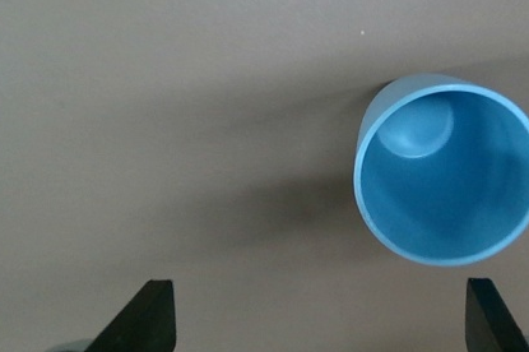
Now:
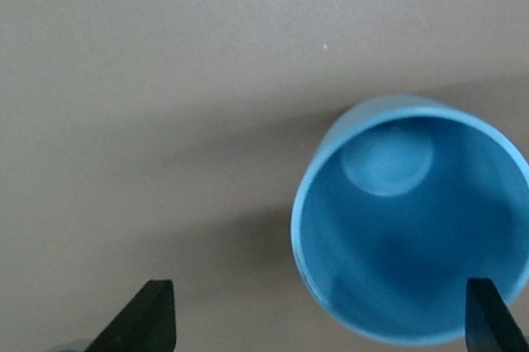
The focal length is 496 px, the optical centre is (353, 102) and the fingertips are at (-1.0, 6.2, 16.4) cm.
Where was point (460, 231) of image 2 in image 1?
[478, 183]
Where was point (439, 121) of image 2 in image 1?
[460, 94]
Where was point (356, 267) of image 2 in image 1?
[393, 212]
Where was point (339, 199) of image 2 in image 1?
[377, 162]
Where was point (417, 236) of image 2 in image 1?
[441, 187]
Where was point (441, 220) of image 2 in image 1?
[461, 175]
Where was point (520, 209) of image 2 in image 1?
[527, 167]
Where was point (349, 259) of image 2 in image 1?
[388, 204]
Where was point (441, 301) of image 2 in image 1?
[462, 234]
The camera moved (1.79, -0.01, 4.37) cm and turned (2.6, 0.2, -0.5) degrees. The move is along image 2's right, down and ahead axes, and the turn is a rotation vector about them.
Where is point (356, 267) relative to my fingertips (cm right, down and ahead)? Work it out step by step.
Match in image 1: (393, 212)
Lens distortion: small
Corrected for the turn = (393, 212) rotated by (-2.6, -0.2, 0.5) degrees = (391, 236)
Parallax in x = 391 - 356 = 35 px
Pixels from centre = 391 - 353 = 38 px
Depth = (focal length * move right - pixels from centre * move ahead) / parallax = (496 * 1.79 - 38 * 4.37) / 35 = (887.84 - 166.06) / 35 = 721.78 / 35 = 20.6 cm
Right of the camera = (x - centre x) * depth / focal length = (356 - 353) * 20.6 / 496 = 0.1 cm
Down from the camera = (y - centre y) * depth / focal length = (267 - 102) * 20.6 / 496 = 6.9 cm
Offset = (right, down, depth) - fingertips = (0.1, 6.9, 20.6) - (-1.0, 6.2, 16.4) = (1.1, 0.7, 4.2) cm
Between the fingers? no
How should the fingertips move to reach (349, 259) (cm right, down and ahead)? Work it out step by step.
Match in image 1: (388, 204)
Lens distortion: small
Corrected for the turn = (388, 204) rotated by (-2.6, -0.2, 0.5) degrees = (386, 228)
Parallax in x = 386 - 349 = 37 px
Pixels from centre = 386 - 353 = 33 px
Depth = (focal length * move right - pixels from centre * move ahead) / parallax = (496 * 1.79 - 33 * 4.37) / 37 = (887.84 - 144.21) / 37 = 743.63 / 37 = 20.1 cm
Right of the camera = (x - centre x) * depth / focal length = (349 - 353) * 20.1 / 496 = -0.2 cm
Down from the camera = (y - centre y) * depth / focal length = (259 - 102) * 20.1 / 496 = 6.4 cm
Offset = (right, down, depth) - fingertips = (-0.2, 6.4, 20.1) - (-1.0, 6.2, 16.4) = (0.8, 0.2, 3.7) cm
Between the fingers? no
